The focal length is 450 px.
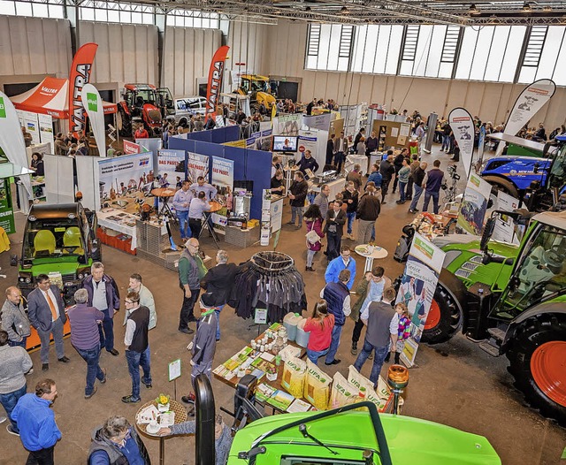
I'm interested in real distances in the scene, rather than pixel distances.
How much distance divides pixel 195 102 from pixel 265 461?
21.8 m

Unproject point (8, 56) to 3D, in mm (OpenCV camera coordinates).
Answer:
(-10946, -7033, 18094)

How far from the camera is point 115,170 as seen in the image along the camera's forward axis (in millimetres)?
10469

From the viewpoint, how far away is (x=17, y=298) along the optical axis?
5488mm

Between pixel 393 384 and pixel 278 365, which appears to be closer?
pixel 393 384

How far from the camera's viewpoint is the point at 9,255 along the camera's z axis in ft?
30.2

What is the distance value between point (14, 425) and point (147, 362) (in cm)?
152

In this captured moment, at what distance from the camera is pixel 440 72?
26.2 metres

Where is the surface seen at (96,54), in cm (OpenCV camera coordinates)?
(-877, -840, 2139)

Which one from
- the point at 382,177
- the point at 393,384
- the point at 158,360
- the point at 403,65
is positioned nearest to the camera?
the point at 393,384

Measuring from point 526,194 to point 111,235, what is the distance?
1063 cm

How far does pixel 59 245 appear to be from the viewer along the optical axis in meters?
7.70

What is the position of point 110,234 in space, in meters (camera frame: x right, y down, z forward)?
(-3.80, 0.05, 10.04)

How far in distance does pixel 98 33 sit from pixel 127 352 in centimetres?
2034

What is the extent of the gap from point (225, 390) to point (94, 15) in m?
21.0

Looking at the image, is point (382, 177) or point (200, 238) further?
point (382, 177)

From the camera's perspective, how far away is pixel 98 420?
5328mm

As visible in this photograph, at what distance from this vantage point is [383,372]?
667 cm

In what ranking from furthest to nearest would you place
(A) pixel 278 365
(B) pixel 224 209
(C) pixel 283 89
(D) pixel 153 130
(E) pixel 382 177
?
(C) pixel 283 89 → (D) pixel 153 130 → (E) pixel 382 177 → (B) pixel 224 209 → (A) pixel 278 365

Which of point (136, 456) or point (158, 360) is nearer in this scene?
point (136, 456)

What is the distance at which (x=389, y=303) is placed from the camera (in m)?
5.87

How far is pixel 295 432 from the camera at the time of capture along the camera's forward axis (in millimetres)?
3148

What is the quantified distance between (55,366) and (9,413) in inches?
48.7
